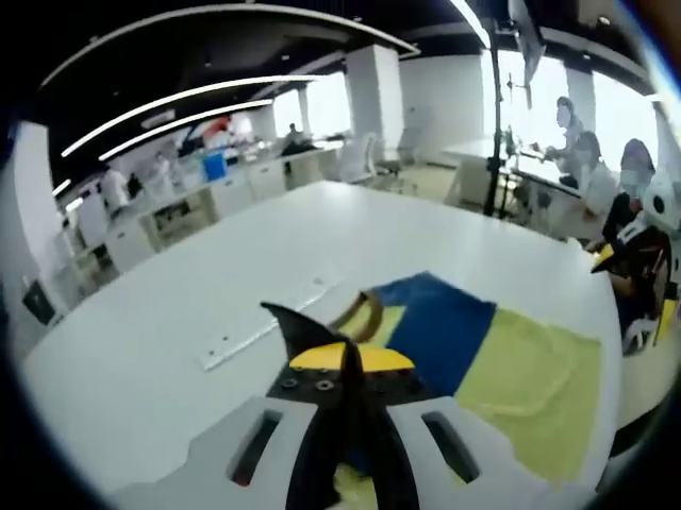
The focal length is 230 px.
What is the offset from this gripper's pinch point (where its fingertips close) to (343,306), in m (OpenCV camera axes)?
(-0.006, 0.038, 0.225)

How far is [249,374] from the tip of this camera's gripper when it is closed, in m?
0.21

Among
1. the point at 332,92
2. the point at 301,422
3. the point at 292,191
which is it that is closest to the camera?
the point at 301,422

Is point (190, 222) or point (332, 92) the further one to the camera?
point (332, 92)

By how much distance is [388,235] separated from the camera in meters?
0.53

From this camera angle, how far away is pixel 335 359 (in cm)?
9.5

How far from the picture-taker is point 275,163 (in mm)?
2147

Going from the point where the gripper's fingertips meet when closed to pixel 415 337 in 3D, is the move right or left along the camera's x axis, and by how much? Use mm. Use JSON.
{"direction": "right", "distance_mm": 92}

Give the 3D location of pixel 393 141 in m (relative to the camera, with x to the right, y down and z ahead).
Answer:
(0.852, -2.084, 3.940)

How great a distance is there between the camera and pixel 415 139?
122.55 inches

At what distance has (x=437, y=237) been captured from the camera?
50.1 centimetres

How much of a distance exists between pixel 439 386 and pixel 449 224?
43.4 centimetres

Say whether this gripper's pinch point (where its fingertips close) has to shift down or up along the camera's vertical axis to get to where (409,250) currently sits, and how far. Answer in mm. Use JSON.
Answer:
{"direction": "up", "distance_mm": 51}

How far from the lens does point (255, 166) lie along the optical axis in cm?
199.7

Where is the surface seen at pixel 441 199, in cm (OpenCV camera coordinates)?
(120.3, -66.7, 273.2)

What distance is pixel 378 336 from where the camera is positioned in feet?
0.95

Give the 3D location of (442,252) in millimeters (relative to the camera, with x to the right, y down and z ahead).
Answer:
(195, 4, 446)

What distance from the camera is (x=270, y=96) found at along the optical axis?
508.7 centimetres

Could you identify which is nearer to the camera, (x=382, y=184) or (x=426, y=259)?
(x=426, y=259)

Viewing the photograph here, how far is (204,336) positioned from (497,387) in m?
0.43

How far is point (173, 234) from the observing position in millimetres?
2798

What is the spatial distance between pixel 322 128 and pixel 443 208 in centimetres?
531.1

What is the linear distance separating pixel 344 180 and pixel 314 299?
2104mm

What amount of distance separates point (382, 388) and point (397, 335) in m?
0.23

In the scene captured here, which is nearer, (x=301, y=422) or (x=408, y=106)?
(x=301, y=422)

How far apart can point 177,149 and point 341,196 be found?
586.6cm

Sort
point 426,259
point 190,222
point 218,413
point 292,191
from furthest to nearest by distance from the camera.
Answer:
point 190,222, point 292,191, point 426,259, point 218,413
